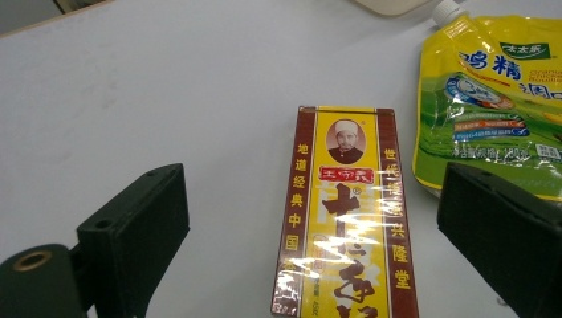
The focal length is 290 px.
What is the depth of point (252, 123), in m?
0.208
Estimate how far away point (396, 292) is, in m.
0.116
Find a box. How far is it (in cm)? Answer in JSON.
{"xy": [343, 273], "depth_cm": 12.2}
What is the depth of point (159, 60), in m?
0.262
